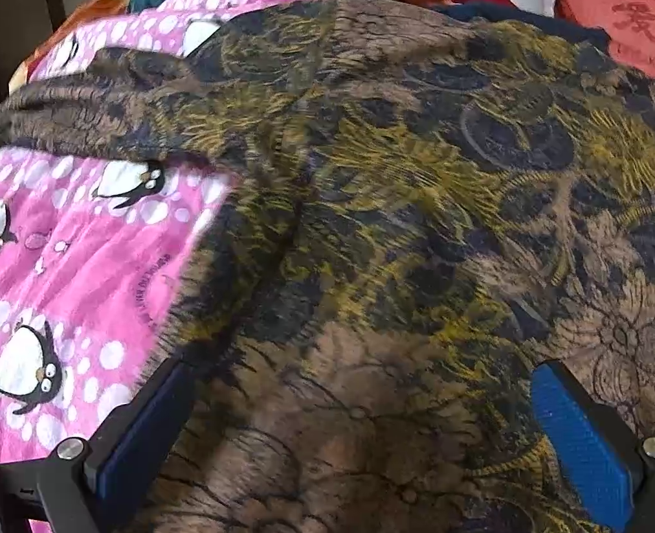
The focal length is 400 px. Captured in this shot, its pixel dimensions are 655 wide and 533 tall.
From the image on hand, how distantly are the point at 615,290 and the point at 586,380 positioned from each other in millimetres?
66

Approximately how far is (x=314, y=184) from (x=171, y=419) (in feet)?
0.453

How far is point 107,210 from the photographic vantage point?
21.8 cm

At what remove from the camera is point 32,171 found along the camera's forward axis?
0.231m

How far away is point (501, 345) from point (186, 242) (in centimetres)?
16.9

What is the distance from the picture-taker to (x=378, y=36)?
252mm

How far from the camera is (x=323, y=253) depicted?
0.613ft

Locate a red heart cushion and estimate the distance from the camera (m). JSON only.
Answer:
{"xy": [637, 24], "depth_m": 0.501}

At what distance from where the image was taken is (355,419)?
135 millimetres

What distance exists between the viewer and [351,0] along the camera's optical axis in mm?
260

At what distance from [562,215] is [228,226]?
0.613 ft

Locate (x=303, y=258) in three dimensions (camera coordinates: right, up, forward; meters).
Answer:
(-0.011, 0.004, 0.186)

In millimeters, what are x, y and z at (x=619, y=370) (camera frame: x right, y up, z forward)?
(144, -55, 156)

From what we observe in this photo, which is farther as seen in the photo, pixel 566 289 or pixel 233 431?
pixel 566 289

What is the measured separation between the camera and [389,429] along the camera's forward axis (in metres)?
0.137

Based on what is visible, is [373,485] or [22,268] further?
[22,268]

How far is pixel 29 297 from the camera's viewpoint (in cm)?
18.2

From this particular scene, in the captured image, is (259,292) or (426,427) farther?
(259,292)

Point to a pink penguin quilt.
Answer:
(10,276)
